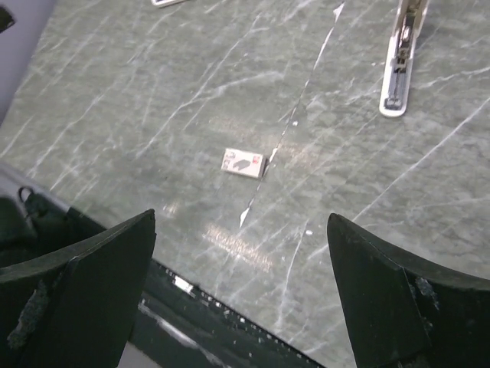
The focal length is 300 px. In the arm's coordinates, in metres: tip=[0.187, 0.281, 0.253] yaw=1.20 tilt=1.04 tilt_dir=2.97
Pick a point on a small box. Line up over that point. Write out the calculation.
Small box: at (249, 164)
Going straight down, the gripper lands at: (309, 222)
Error right in the picture ≈ -0.073 m
Error up in the picture ≈ 0.075 m
Picture right, in the arm's axes = (cos(yaw), sin(yaw)) = (cos(1.20), sin(1.20)) = (0.362, 0.932)
Picture up, in the arm's axes = (-sin(yaw), cos(yaw)) = (-0.932, 0.362)
Move = error right * picture right + error up * picture up = -0.073 * (0.362, 0.932) + 0.075 * (-0.932, 0.362) = (-0.096, -0.041) m
Target = tip + move = (0.187, 0.281) + (-0.096, -0.041) = (0.091, 0.240) m
Distance to move = sqrt((-0.096)^2 + (-0.041)^2) = 0.104 m
Already lined up (within 0.02 m)? 0.104 >= 0.02, so no
